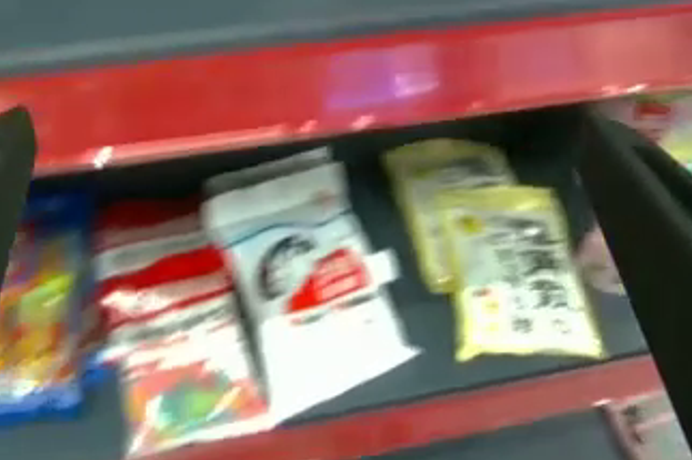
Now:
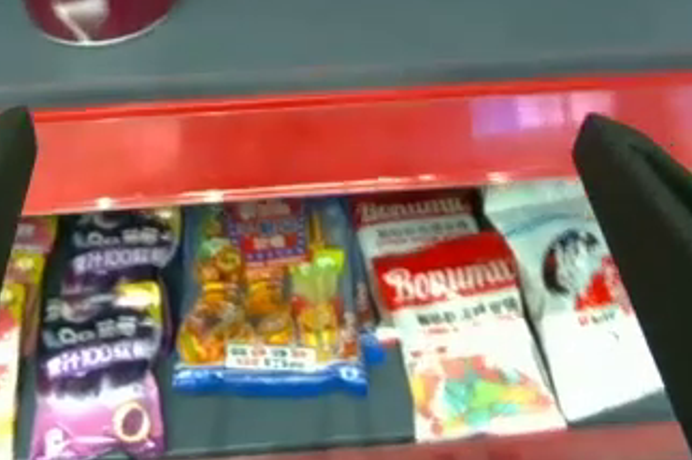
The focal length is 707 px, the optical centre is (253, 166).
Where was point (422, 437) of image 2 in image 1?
[131, 454]
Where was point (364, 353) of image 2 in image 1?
[81, 375]
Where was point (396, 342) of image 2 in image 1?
[114, 361]
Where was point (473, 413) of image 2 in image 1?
[185, 424]
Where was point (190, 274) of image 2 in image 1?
out of view
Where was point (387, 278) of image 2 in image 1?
[108, 298]
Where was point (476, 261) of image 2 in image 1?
[197, 273]
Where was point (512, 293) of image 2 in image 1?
[226, 302]
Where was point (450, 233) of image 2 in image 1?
[180, 249]
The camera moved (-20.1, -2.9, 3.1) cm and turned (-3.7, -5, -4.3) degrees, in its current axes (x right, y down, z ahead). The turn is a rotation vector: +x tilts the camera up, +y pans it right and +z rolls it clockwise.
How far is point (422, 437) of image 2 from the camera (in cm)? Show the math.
Match in image 1: (131, 454)
Lens distortion: small
With the camera's turn undone = (131, 454) rotated by (3.7, 5, 4.3) degrees = (177, 392)
Parallax in x = 177 - 422 = -245 px
Pixels from centre = 177 - 253 = -76 px
Depth = (focal length × move right - pixels from centre × move ahead) / parallax = (707 × (-20.1) - (-76) × 3.1) / (-245) = (-14210.7 - (-235.6)) / (-245) = -13975.1 / (-245) = 57.0 cm
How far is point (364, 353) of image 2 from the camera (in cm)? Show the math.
Match in image 1: (81, 375)
Lens distortion: small
With the camera's turn undone = (81, 375) rotated by (3.7, 5, 4.3) degrees = (134, 312)
Parallax in x = 134 - 364 = -230 px
Pixels from centre = 134 - 253 = -119 px
Depth = (focal length × move right - pixels from centre × move ahead) / parallax = (707 × (-20.1) - (-119) × 3.1) / (-230) = (-14210.7 - (-368.9)) / (-230) = -13841.8 / (-230) = 60.2 cm
